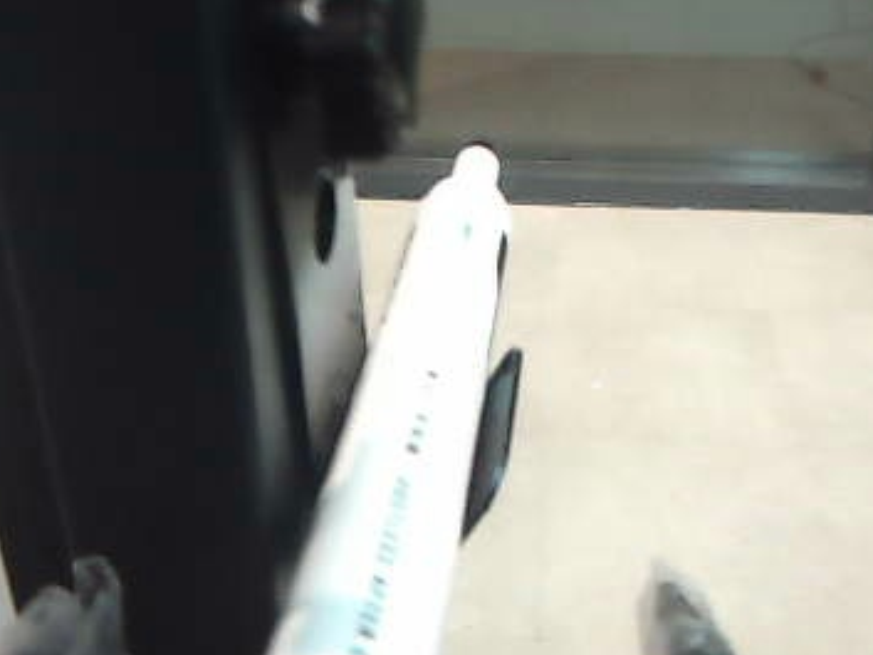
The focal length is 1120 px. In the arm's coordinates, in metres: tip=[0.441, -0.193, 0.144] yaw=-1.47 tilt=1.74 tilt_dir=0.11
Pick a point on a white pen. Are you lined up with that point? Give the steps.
White pen: at (419, 456)
Spot straight below the gripper: (381, 642)
Offset right in the image ≈ 0.001 m
Offset up in the image ≈ 0.022 m
Image right, in the arm's axes = (cos(yaw), sin(yaw)) = (cos(-1.47), sin(-1.47)) = (0.101, -0.995)
Image up, in the arm's axes = (-sin(yaw), cos(yaw)) = (0.995, 0.101)
Move = offset right × image right + offset up × image up = 0.001 × (0.101, -0.995) + 0.022 × (0.995, 0.101) = (0.022, 0.001) m
Goal = tip + move = (0.441, -0.193) + (0.022, 0.001) = (0.463, -0.192) m
Length of the move = √(0.022² + 0.001²) = 0.022 m
Lined up (within 0.02 m)? 0.022 ≥ 0.02, so no
